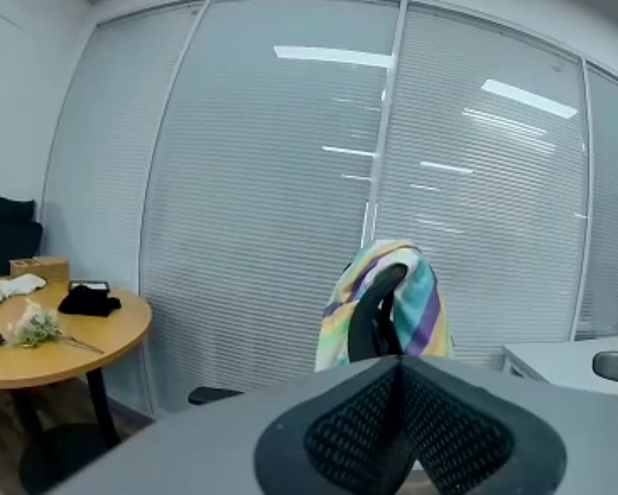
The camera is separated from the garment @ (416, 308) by 309 millimeters.
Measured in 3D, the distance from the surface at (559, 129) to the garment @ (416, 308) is 1314 millimeters.
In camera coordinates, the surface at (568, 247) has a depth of 784 millimeters.
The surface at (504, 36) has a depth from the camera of 800 millimeters.
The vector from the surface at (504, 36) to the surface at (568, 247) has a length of 1165 millimeters.
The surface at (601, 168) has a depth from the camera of 701 millimeters.
